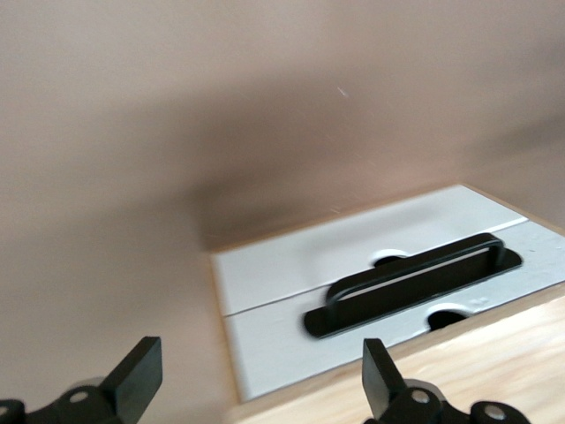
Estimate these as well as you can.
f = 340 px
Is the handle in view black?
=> Yes, it's black.
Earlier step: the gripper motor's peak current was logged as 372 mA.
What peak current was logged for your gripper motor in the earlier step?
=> The logged peak current was 372 mA.
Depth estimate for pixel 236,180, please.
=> The camera depth at pixel 236,180 is 0.366m.
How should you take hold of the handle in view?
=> Close your fingers around the middle of its raised bar and keep a firm grip while moving it.
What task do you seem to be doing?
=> I seem to be reaching for the black handle on the white panel, perhaps to pull or lift it.
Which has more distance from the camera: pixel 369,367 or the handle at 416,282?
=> Between pixel 369,367 and the handle at 416,282, the one that lies farther from the camera is the handle at 416,282.
